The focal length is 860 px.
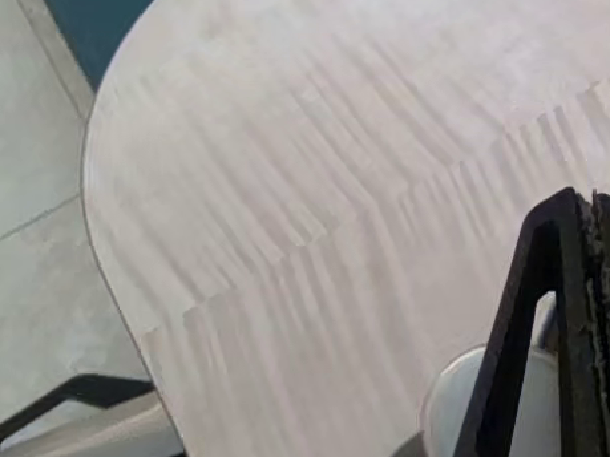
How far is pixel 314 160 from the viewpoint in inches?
17.81

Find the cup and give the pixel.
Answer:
(448, 400)

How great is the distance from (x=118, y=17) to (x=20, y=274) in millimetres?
629

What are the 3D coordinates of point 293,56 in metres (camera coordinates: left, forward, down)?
(0.004, 0.479, -0.092)

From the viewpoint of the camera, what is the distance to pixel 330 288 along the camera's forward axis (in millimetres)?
423

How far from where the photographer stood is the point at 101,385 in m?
1.052

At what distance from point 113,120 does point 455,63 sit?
7.12 inches

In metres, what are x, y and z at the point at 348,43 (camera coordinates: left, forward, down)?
(-0.025, 0.473, -0.099)

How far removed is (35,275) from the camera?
1.441 meters

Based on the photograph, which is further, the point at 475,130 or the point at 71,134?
the point at 71,134

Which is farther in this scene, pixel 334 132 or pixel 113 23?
pixel 113 23

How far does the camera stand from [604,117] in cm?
41.9

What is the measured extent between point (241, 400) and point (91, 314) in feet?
3.329

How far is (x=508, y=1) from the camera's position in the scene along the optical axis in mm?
458

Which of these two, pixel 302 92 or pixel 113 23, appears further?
pixel 113 23

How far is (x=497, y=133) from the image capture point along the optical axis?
430mm

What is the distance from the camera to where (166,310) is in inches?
17.43

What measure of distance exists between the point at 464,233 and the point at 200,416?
0.150m
